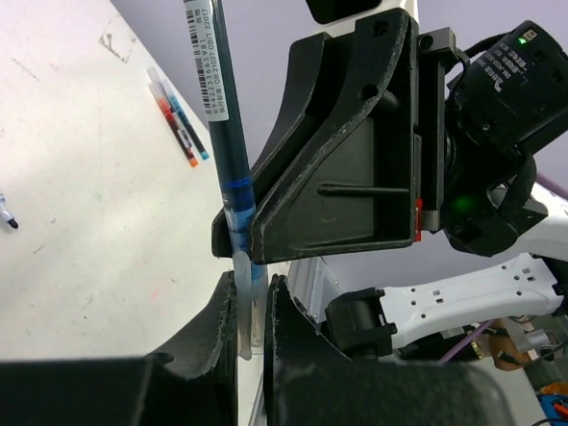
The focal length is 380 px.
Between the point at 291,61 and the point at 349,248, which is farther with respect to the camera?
the point at 291,61

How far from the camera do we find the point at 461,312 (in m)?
0.414

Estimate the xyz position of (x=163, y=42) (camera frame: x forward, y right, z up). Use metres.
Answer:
(0.640, -0.206, 0.291)

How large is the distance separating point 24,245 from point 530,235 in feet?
1.308

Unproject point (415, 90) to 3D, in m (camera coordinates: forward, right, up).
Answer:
(0.163, 0.057, 0.053)

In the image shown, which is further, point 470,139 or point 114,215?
point 114,215

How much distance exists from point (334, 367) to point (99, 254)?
36.0cm

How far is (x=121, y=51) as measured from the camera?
0.540m

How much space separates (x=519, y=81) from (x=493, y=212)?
0.280ft

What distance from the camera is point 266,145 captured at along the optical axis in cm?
15.2

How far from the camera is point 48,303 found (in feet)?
0.938

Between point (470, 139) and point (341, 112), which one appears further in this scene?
point (470, 139)

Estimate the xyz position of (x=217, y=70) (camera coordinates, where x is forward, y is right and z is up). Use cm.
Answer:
(9.7, -1.7, 3.7)

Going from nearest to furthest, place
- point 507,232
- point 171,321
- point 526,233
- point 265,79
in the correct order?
point 507,232, point 526,233, point 171,321, point 265,79

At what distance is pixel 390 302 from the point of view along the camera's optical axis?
1.452ft

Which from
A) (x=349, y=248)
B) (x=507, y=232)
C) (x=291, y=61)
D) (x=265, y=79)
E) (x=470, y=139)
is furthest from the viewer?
(x=265, y=79)

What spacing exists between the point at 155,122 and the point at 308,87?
415mm

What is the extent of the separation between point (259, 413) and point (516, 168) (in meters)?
0.358

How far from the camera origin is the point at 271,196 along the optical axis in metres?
0.121

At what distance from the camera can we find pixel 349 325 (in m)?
0.442

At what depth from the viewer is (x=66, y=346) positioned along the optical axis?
281mm

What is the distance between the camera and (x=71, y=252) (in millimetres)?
323

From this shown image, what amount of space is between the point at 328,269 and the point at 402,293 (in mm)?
348
